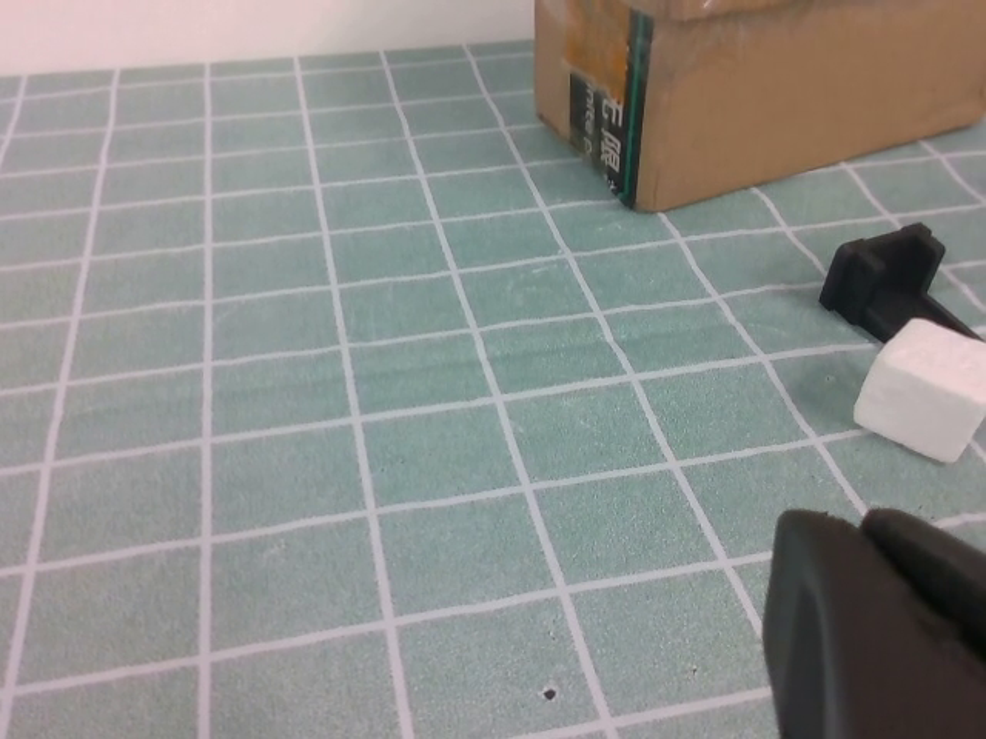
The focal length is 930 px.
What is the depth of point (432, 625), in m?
0.253
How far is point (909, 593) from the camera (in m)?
0.089
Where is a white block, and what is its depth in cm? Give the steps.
Position in the image: (922, 396)
Edges: (906, 446), (952, 332)
Apparent span = sqrt((952 - 906)^2 + (446 - 332)^2) = 123 px
Actual span: about 3.9 cm
Distance = focal length * actual span / apparent span = 930 * 3.9 / 123 = 29.5 cm
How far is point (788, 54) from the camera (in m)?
0.382
